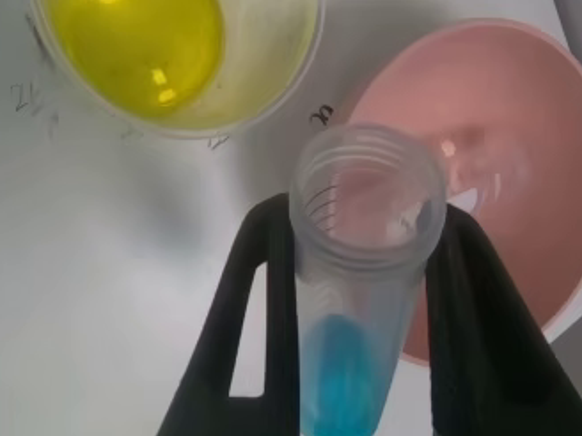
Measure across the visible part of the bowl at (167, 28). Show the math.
True size ≈ 12.1 cm
Opposite edges: (38, 28), (320, 28)
Size in the image = 320 - 38 = 282 px
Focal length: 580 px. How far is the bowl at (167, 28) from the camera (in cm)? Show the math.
Depth = focal length * true size / size in the image = 580 * 12.1 / 282 = 24.9 cm
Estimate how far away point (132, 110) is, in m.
0.247
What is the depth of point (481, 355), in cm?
8.6
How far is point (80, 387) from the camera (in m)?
0.269
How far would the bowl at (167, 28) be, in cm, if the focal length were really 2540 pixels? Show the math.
Depth = focal length * true size / size in the image = 2540 * 12.1 / 282 = 109.0 cm
